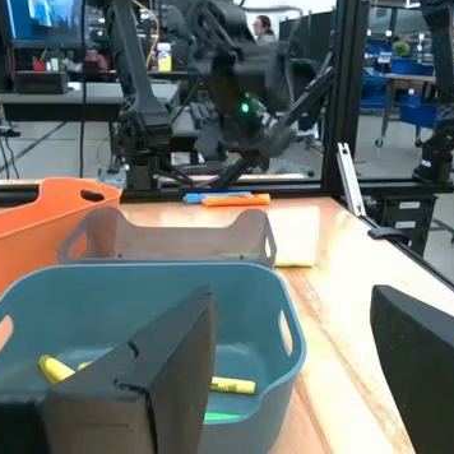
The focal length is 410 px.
### Starting from the current fingertip position, how should the arm move in the gripper frame to reach the yellow marker at column 225, row 384?
A) left 0.03m, then down 0.17m, then forward 0.16m B) left 0.03m, then up 0.17m, then forward 0.16m C) right 0.03m, then down 0.17m, then forward 0.16m D) right 0.03m, then up 0.17m, then forward 0.16m
A

### Say whether the teal bin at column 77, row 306 is left of the gripper.
A) No B) Yes
B

### Still short of the teal bin after the jaws advance 0.33m straight ahead?
A) Yes B) No
B

